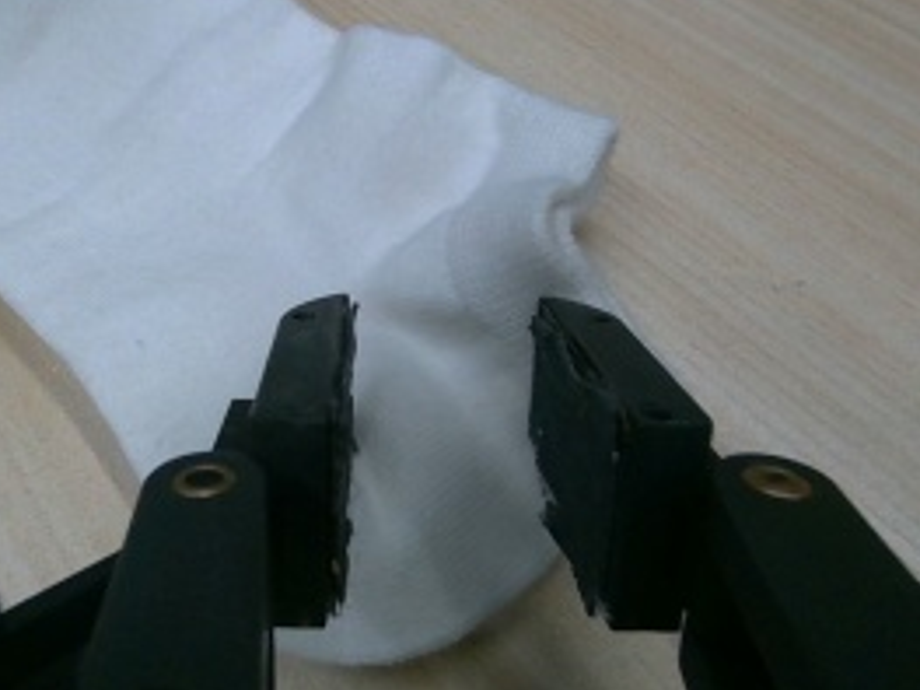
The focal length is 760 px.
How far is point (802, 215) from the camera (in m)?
0.129
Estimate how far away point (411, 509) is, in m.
0.093
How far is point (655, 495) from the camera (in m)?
0.070
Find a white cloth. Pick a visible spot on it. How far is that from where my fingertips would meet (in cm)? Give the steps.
Where the fingertips would meet: at (436, 355), depth ≈ 11.2 cm
White cloth: at (190, 162), depth ≈ 13.6 cm
Ahead = object depth - fingertip depth = 13.6 - 11.2 = 2.4 cm
Right of the fingertips ≈ -4.2 cm
Down from the fingertips ≈ -3.3 cm
Total distance = √(ahead² + right² + down²) = √(2.4² + (-4.2)² + (-3.3)²) = 5.9 cm
